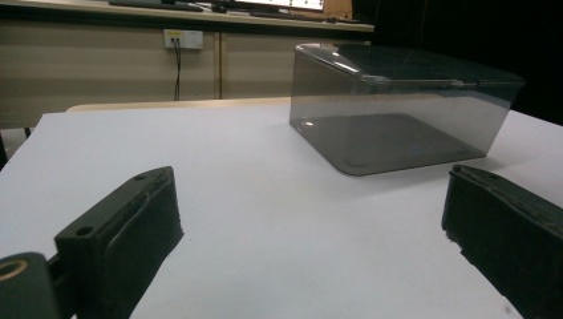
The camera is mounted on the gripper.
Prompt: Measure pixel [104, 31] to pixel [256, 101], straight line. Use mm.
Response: 1039 mm

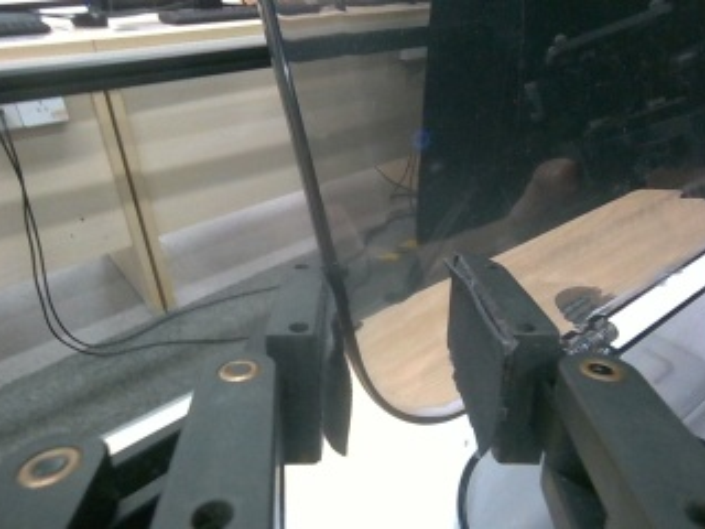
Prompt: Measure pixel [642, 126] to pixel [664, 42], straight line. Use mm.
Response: 34 mm

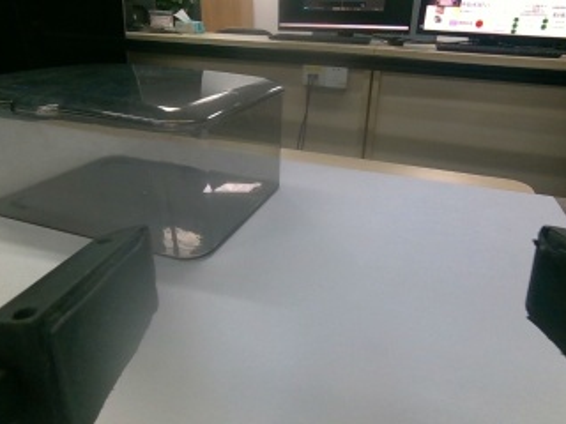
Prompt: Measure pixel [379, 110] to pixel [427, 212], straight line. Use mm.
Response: 1229 mm

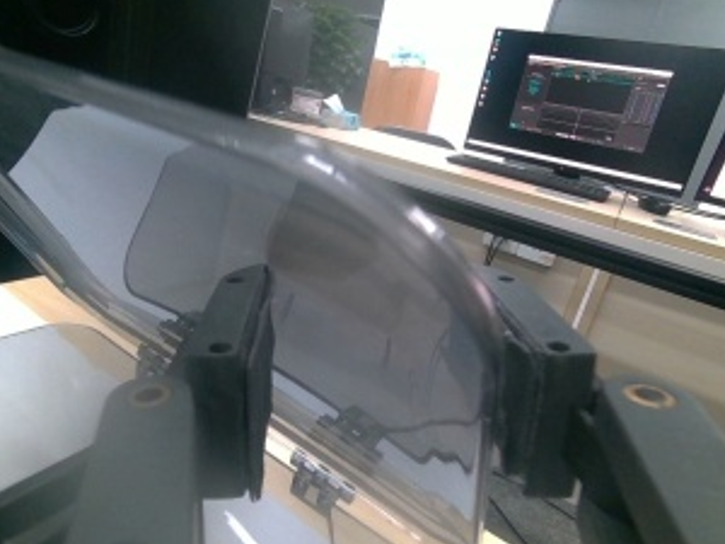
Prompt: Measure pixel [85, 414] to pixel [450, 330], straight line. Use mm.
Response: 284 mm

